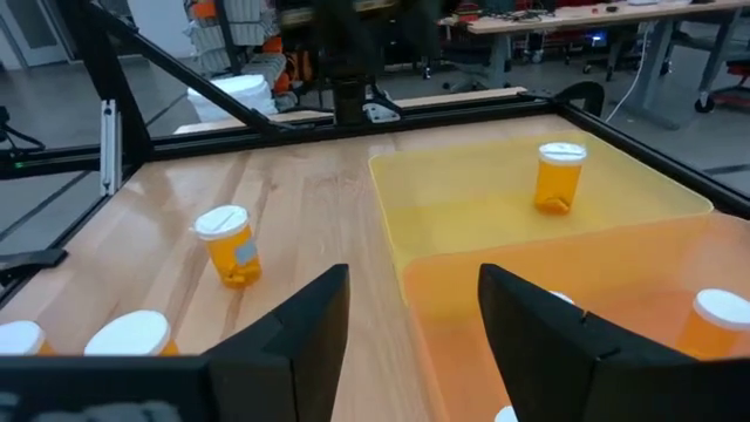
width check, the loose bottle located at (229, 245) vs 30 mm: is it wider
Yes or no?
Yes
From the camera, how far is the loose bottle located at (229, 245) (millimeters)?
327
How long is the loose bottle located at (229, 245) at its longest point (millimeters)?
77
